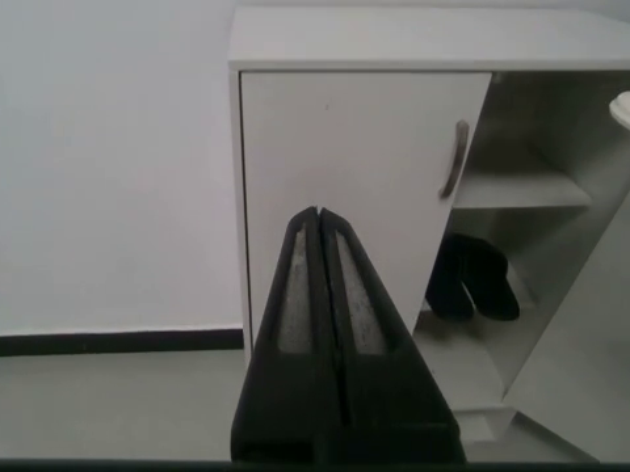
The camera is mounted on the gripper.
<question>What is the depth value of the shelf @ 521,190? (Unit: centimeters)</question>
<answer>62.2cm.</answer>
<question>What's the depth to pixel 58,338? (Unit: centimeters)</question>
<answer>92.8cm.</answer>
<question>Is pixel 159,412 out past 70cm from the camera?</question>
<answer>Yes.</answer>
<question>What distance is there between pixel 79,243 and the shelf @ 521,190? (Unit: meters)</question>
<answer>0.760m.</answer>
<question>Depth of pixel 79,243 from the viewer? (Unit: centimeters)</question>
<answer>79.0cm.</answer>
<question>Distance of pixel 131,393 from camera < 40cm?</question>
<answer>No.</answer>
